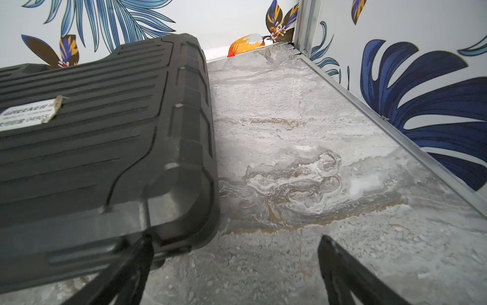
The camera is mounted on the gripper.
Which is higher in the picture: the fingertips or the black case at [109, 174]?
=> The black case at [109, 174] is higher in the picture.
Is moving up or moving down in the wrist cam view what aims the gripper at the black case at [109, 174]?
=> It has to go up to point at the black case.
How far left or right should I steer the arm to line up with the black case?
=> 8.2 cm to the left, more or less.
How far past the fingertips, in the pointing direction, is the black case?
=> Still 2.7 cm.
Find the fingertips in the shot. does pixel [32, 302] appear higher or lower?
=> In the shot, pixel [32, 302] appears lower than the fingertips.
